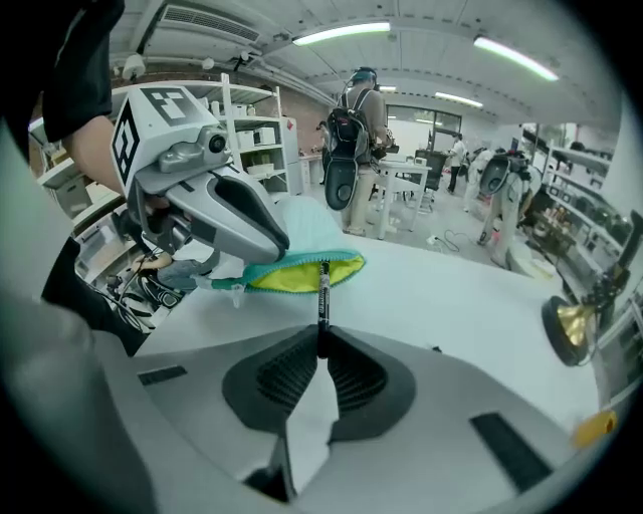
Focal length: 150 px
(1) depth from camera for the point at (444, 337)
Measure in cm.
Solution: 12.6 cm
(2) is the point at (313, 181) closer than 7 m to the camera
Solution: Yes
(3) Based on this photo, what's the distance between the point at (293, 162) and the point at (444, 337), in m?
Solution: 3.221 m
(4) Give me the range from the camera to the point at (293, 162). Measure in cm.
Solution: 264.8 cm
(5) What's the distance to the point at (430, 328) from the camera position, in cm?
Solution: 13.8 cm
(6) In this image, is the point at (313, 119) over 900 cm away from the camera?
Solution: No
